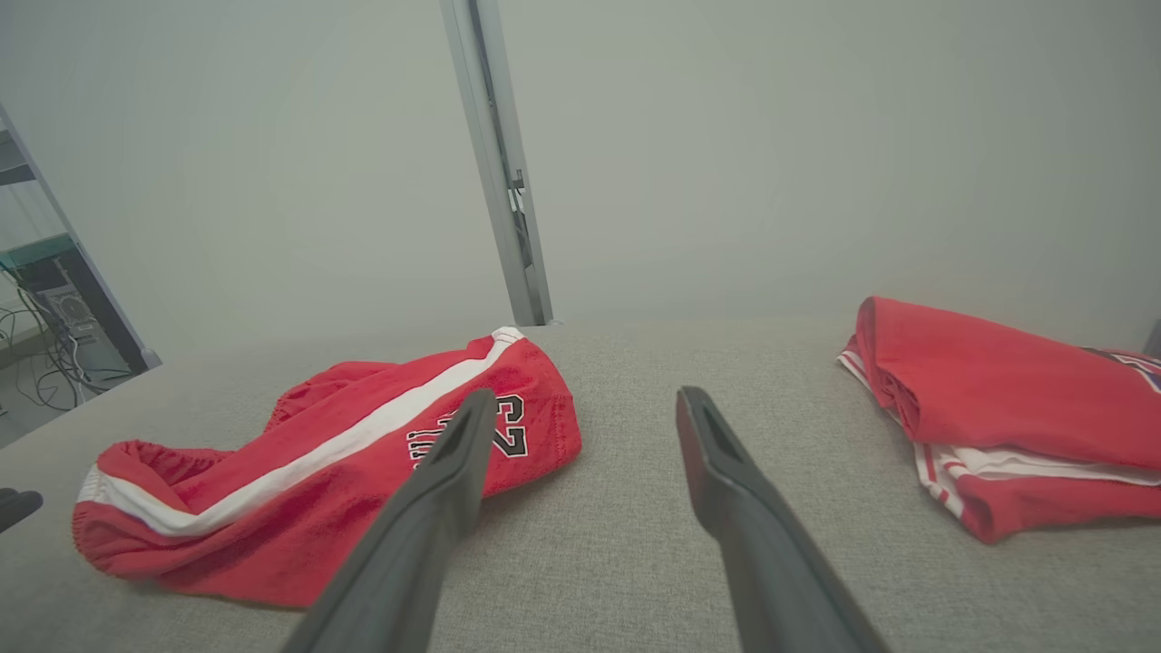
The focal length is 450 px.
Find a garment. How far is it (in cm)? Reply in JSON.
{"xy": [298, 491], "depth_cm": 21.6}
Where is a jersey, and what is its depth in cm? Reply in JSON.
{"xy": [990, 399], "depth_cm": 24.3}
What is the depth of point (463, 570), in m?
0.220
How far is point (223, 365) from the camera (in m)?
0.523
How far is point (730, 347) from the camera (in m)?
0.388
